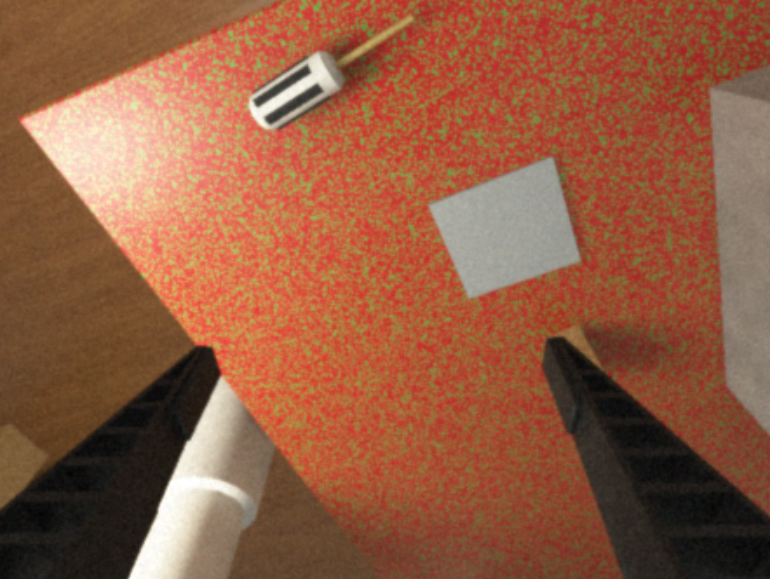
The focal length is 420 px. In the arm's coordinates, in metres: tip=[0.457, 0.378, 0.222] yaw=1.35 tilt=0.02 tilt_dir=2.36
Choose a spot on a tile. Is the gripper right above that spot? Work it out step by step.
Tile: pixel (507, 229)
Where the gripper would land: (386, 186)
Error right in the picture ≈ 0.075 m
Error up in the picture ≈ -0.032 m
Picture right, in the arm's axes = (cos(yaw), sin(yaw)) = (cos(1.35), sin(1.35)) = (0.219, 0.976)
Picture up, in the arm's axes = (-sin(yaw), cos(yaw)) = (-0.976, 0.219)
Move = error right × picture right + error up × picture up = 0.075 × (0.219, 0.976) + (-0.032) × (-0.976, 0.219) = (0.048, 0.066) m
Target = tip + move = (0.457, 0.378) + (0.048, 0.066) = (0.505, 0.444) m
Length of the move = √(0.048² + 0.066²) = 0.082 m
Lined up (within 0.02 m)? 0.082 ≥ 0.02, so no
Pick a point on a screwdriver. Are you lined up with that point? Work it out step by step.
Screwdriver: pixel (309, 82)
Where the gripper would land: (386, 186)
Error right in the picture ≈ -0.034 m
Error up in the picture ≈ 0.063 m
Picture right, in the arm's axes = (cos(yaw), sin(yaw)) = (cos(1.35), sin(1.35)) = (0.219, 0.976)
Picture up, in the arm's axes = (-sin(yaw), cos(yaw)) = (-0.976, 0.219)
Move = error right × picture right + error up × picture up = -0.034 × (0.219, 0.976) + 0.063 × (-0.976, 0.219) = (-0.069, -0.019) m
Target = tip + move = (0.457, 0.378) + (-0.069, -0.019) = (0.388, 0.359) m
Length of the move = √((-0.069)² + (-0.019)²) = 0.072 m
Lined up (within 0.02 m)? 0.072 ≥ 0.02, so no
